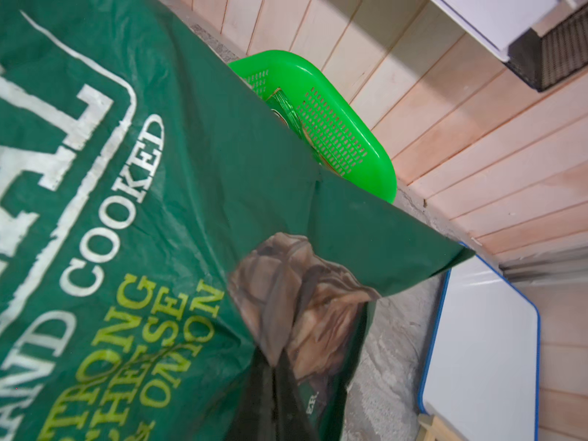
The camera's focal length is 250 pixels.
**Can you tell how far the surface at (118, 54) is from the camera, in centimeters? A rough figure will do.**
About 12 cm from the camera.

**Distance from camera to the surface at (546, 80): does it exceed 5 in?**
Yes

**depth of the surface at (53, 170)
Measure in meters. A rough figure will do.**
Roughly 0.10 m from the viewpoint.

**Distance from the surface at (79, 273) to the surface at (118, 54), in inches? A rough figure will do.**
Just about 4 in.

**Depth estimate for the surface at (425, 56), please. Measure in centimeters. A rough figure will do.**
That's 38 cm.

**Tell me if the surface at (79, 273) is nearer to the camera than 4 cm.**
No

